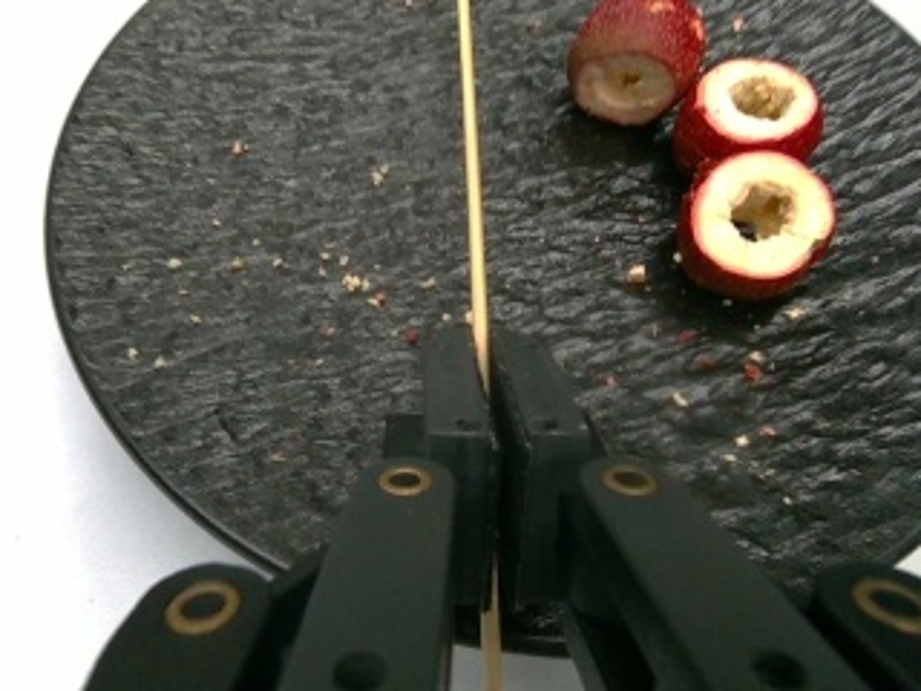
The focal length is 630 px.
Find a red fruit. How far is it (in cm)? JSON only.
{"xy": [640, 38], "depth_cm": 13.8}
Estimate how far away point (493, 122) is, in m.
0.160
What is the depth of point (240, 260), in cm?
13.4
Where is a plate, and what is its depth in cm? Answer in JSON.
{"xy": [254, 214], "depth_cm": 14.0}
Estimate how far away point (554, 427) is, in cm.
7.8
